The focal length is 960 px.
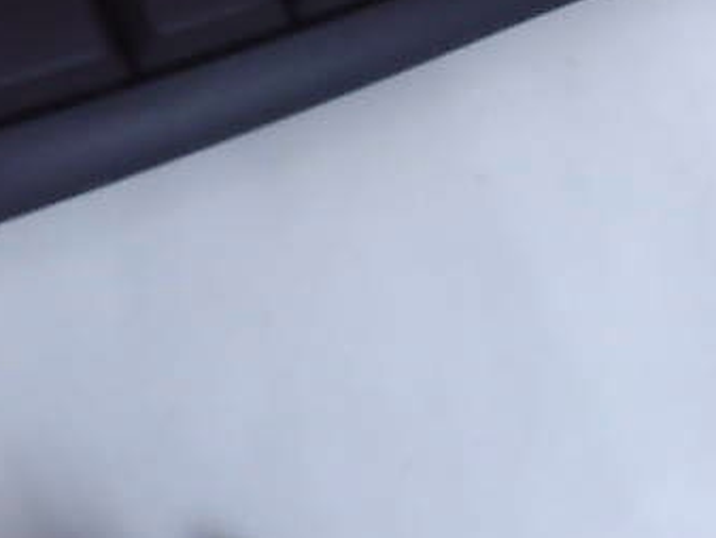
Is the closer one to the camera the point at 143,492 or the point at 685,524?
the point at 143,492

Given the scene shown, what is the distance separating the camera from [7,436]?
0.120 meters

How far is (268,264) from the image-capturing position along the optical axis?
0.138 meters

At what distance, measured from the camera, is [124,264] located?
130mm

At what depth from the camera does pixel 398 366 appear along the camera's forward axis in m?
0.141

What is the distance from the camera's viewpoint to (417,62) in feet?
0.466

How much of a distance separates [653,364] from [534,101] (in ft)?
0.157

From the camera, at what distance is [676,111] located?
17.2cm

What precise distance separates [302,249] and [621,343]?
0.182 ft

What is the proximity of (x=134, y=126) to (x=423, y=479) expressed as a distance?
6.3 centimetres

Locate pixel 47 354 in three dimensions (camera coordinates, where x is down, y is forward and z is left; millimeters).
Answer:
(11, 124, 40)

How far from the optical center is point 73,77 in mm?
115

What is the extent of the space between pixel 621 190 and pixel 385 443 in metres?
0.062

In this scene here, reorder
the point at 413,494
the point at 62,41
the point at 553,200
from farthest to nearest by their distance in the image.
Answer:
the point at 553,200 → the point at 413,494 → the point at 62,41

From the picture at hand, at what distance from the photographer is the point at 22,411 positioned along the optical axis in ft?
0.398

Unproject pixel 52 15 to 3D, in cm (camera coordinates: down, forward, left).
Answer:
(-2.9, 11.3, 3.5)

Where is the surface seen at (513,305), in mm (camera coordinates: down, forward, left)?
(6, 151, -24)

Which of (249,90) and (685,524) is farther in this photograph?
(685,524)

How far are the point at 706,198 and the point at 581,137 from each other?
2.7 cm

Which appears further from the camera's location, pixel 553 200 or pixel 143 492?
pixel 553 200

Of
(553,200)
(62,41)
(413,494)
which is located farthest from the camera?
(553,200)

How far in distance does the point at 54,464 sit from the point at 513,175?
0.270 feet

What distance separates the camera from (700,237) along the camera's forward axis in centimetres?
16.7
